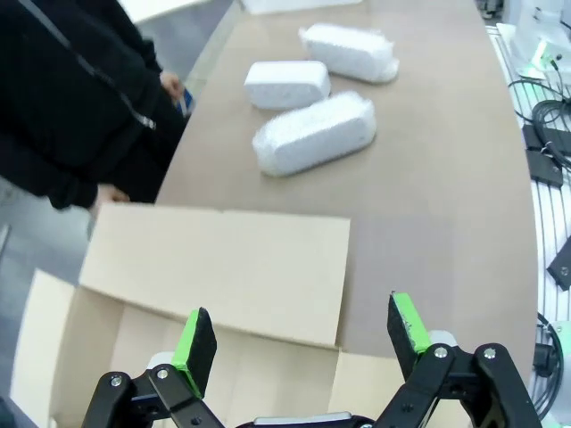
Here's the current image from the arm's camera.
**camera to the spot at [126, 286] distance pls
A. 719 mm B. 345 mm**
B. 345 mm

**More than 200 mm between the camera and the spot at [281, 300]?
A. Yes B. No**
A. Yes

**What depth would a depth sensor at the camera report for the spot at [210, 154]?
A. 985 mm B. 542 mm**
B. 542 mm

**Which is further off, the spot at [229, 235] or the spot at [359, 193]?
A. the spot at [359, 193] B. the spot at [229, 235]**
A. the spot at [359, 193]

